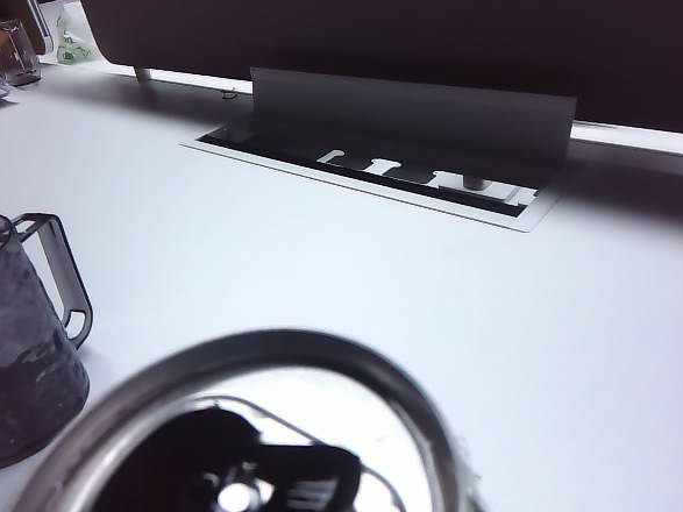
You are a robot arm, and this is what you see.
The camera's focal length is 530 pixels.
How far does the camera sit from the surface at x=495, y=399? approx. 24.5 centimetres
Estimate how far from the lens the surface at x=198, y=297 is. approx. 33.9 centimetres
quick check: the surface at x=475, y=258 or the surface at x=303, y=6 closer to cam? the surface at x=475, y=258
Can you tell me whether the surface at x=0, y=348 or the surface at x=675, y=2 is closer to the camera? the surface at x=0, y=348
